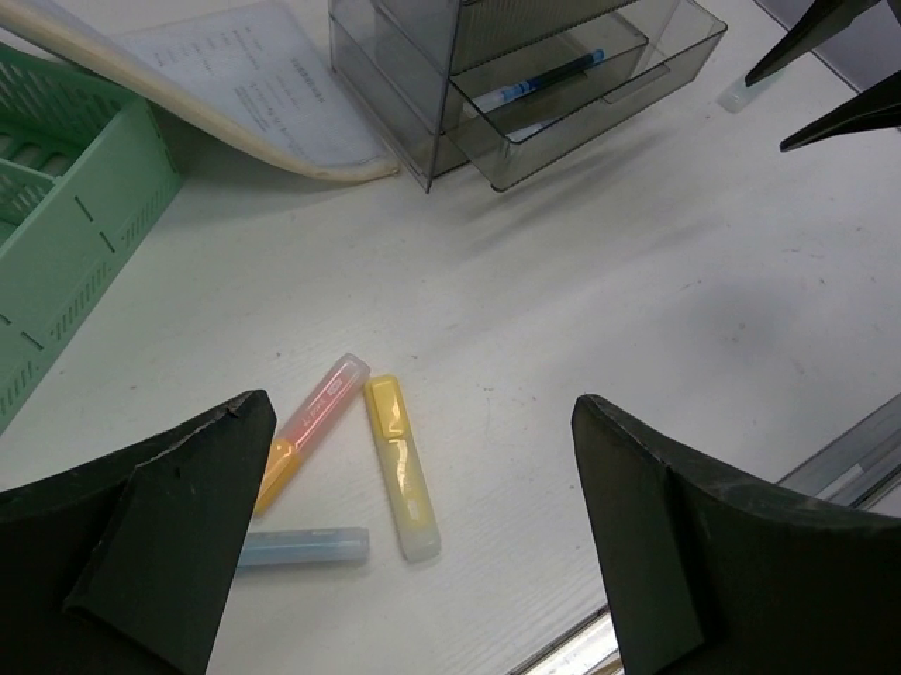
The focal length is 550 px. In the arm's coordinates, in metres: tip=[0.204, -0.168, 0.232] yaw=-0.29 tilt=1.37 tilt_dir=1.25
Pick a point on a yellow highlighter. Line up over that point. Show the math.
Yellow highlighter: pixel (401, 470)
Where the gripper would land: (379, 532)
Error right in the image ≈ 0.011 m
Error up in the image ≈ 0.036 m
Image right, in the arm's axes = (cos(yaw), sin(yaw)) = (cos(-0.29), sin(-0.29)) = (0.958, -0.286)
Image up, in the arm's axes = (-sin(yaw), cos(yaw)) = (0.286, 0.958)
Move = error right * image right + error up * image up = 0.011 * (0.958, -0.286) + 0.036 * (0.286, 0.958) = (0.021, 0.031) m
Goal = tip + move = (0.204, -0.168) + (0.021, 0.031) = (0.225, -0.137) m
Distance to move = sqrt(0.021^2 + 0.031^2) = 0.037 m
Lined up already (within 0.02 m)? 0.037 >= 0.02, so no
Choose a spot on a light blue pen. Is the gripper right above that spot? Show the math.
Light blue pen: pixel (342, 544)
Where the gripper would land: (379, 532)
Error right in the image ≈ -0.022 m
Error up in the image ≈ -0.011 m
Image right, in the arm's axes = (cos(yaw), sin(yaw)) = (cos(-0.29), sin(-0.29)) = (0.958, -0.286)
Image up, in the arm's axes = (-sin(yaw), cos(yaw)) = (0.286, 0.958)
Move = error right * image right + error up * image up = -0.022 * (0.958, -0.286) + (-0.011) * (0.286, 0.958) = (-0.024, -0.004) m
Goal = tip + move = (0.204, -0.168) + (-0.024, -0.004) = (0.180, -0.172) m
Distance to move = sqrt((-0.024)^2 + (-0.004)^2) = 0.024 m
Lined up (within 0.02 m)? 0.024 >= 0.02, so no
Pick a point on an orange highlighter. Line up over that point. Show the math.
Orange highlighter: pixel (332, 394)
Where the gripper would land: (379, 532)
Error right in the image ≈ -0.036 m
Error up in the image ≈ 0.083 m
Image right, in the arm's axes = (cos(yaw), sin(yaw)) = (cos(-0.29), sin(-0.29)) = (0.958, -0.286)
Image up, in the arm's axes = (-sin(yaw), cos(yaw)) = (0.286, 0.958)
Move = error right * image right + error up * image up = -0.036 * (0.958, -0.286) + 0.083 * (0.286, 0.958) = (-0.011, 0.090) m
Goal = tip + move = (0.204, -0.168) + (-0.011, 0.090) = (0.193, -0.078) m
Distance to move = sqrt((-0.011)^2 + 0.090^2) = 0.091 m
Lined up already (within 0.02 m)? 0.091 >= 0.02, so no
